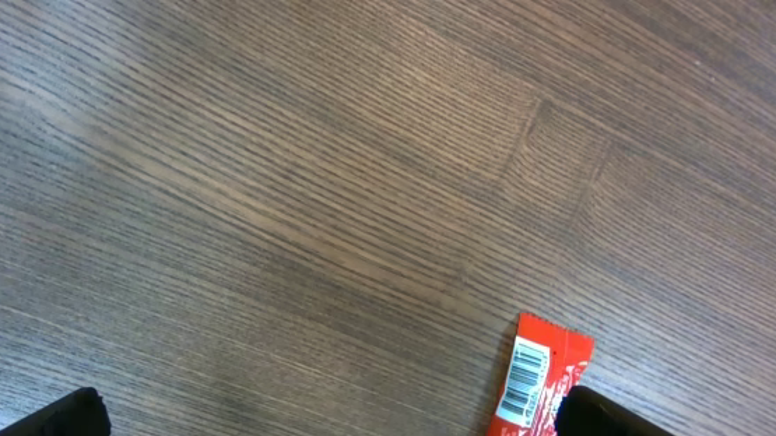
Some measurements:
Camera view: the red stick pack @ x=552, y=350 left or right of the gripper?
Right

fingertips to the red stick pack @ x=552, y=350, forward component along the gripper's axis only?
3.0in

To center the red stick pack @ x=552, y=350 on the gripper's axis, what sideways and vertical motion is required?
3.5in to the right, 1.7in down

